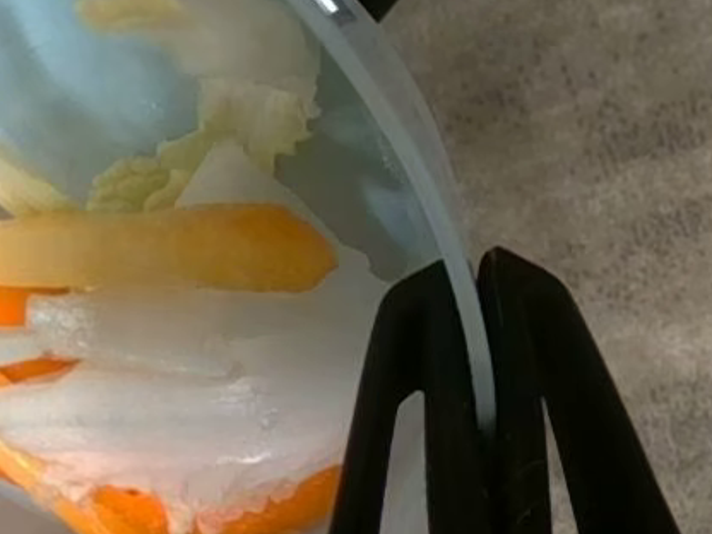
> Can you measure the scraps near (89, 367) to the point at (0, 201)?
25 mm.
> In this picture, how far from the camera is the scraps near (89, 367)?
136 mm.
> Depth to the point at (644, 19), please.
679 mm.
